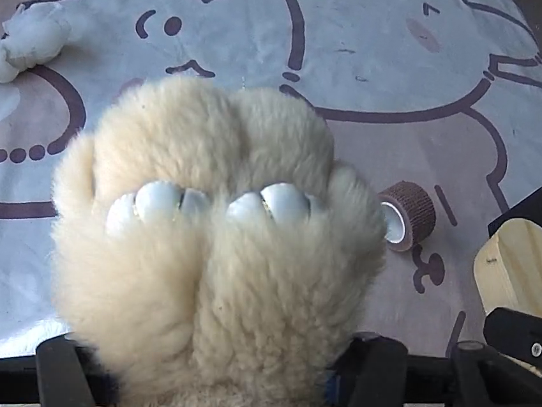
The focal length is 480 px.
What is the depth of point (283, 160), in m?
0.122
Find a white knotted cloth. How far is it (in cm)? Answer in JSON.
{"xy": [25, 43], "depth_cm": 31.8}
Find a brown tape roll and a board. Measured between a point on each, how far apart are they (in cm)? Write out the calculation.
Brown tape roll: at (405, 215), depth: about 29.4 cm
Board: at (523, 276), depth: about 18.5 cm
Gap in the image plane: about 3.2 cm
Depth gap = 29.4 - 18.5 = 10.9 cm
Straight-line distance = sqrt(gap in the image plane^2 + depth gap^2) = sqrt(3.2^2 + 10.9^2) = 11.4 cm
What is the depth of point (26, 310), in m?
0.273
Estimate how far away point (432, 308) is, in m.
0.310
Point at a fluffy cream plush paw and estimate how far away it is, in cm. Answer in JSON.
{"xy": [210, 225], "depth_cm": 10.1}
